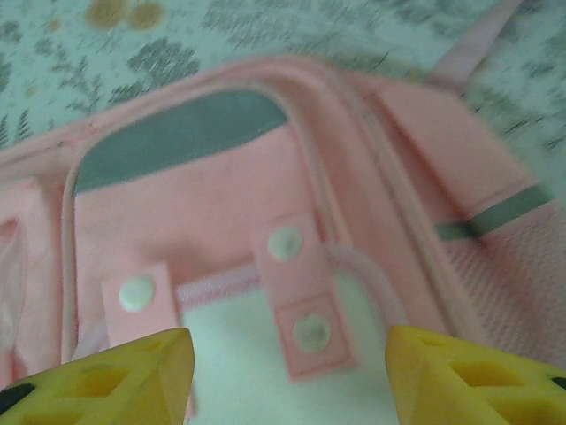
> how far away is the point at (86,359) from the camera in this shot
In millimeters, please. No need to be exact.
73 mm or so.
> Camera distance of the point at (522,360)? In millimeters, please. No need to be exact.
About 70 mm from the camera.
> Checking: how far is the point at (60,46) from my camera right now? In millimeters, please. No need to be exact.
301 mm from the camera.
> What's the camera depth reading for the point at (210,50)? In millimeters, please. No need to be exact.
It's 270 mm away.
